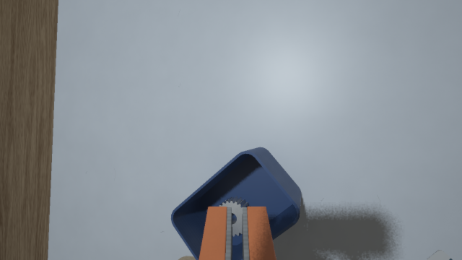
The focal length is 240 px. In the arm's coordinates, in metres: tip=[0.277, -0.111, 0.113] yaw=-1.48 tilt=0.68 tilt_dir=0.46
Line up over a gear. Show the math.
Gear: pixel (237, 211)
Spot straight below the gripper: (271, 177)
Error right in the picture ≈ -0.032 m
Error up in the picture ≈ -0.032 m
Picture right, in the arm's axes = (cos(yaw), sin(yaw)) = (cos(-1.48), sin(-1.48)) = (0.091, -0.996)
Picture up, in the arm's axes = (-sin(yaw), cos(yaw)) = (0.996, 0.091)
Move = error right × picture right + error up × picture up = -0.032 × (0.091, -0.996) + (-0.032) × (0.996, 0.091) = (-0.035, 0.029) m
New position = tip + move = (0.277, -0.111) + (-0.035, 0.029) = (0.242, -0.082) m
Distance to move = √((-0.035)² + 0.029²) = 0.045 m
Lined up before the move (within 0.02 m)? 0.045 ≥ 0.02, so no
